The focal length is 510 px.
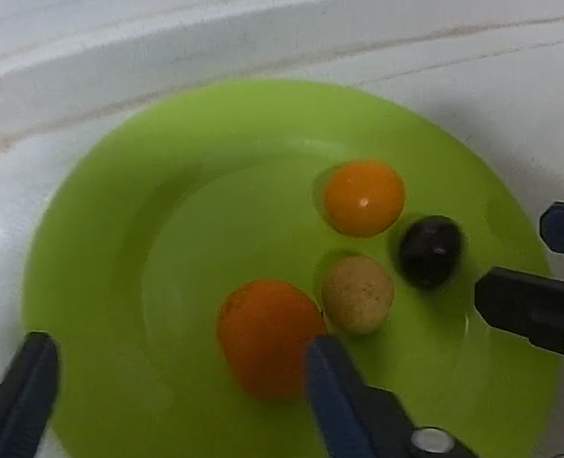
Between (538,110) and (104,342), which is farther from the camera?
(538,110)

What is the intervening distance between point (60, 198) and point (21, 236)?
32 mm

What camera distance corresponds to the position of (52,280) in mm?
173

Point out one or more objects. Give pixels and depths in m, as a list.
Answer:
- tan round fruit [358, 290]: 0.182 m
- dark round fruit [432, 249]: 0.195 m
- smaller orange fruit [364, 195]: 0.201 m
- lime green plate [106, 233]: 0.193 m

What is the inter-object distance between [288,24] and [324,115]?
6.4cm

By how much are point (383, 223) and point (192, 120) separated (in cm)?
9.9

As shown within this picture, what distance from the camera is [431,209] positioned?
22.8cm

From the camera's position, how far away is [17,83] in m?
0.21

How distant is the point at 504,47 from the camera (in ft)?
1.15

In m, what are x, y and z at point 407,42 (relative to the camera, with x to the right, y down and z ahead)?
(0.091, -0.126, 0.326)

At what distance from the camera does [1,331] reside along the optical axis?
0.579 ft

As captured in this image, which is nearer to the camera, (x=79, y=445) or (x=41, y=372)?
(x=41, y=372)

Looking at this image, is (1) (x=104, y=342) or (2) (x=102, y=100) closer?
(1) (x=104, y=342)

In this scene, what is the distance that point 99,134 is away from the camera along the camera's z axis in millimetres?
244

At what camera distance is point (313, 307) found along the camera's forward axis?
162mm

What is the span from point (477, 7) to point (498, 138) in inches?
4.83

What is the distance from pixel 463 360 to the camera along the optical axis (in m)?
0.19

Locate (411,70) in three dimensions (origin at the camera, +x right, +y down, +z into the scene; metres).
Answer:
(0.087, -0.100, 0.308)
